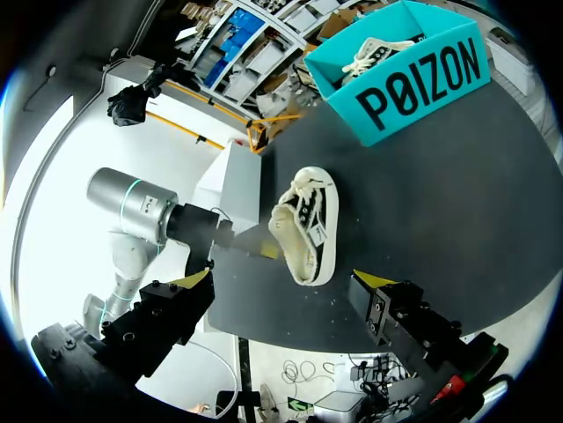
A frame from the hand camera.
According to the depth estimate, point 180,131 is 6ft from the camera.
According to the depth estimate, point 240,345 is 5ft from the camera.
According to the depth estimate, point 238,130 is 7ft from the camera.
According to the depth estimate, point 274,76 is 7ft from the camera.
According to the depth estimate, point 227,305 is 2ft from the camera.
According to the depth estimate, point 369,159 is 1ft from the camera.
